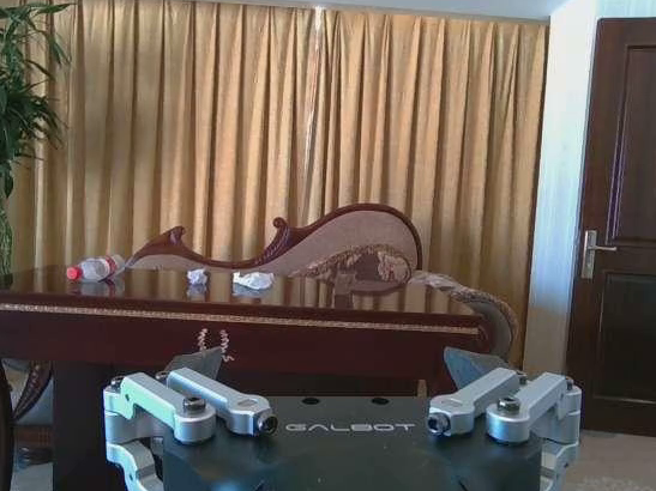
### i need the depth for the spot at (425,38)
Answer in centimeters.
317.1 cm

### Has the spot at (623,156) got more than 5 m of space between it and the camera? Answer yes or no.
No

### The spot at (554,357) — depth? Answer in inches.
99.9 in

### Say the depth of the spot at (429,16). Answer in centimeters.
316.5 cm

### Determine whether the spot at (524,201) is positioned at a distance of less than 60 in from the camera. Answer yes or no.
No

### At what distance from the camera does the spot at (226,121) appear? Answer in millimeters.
3077 mm

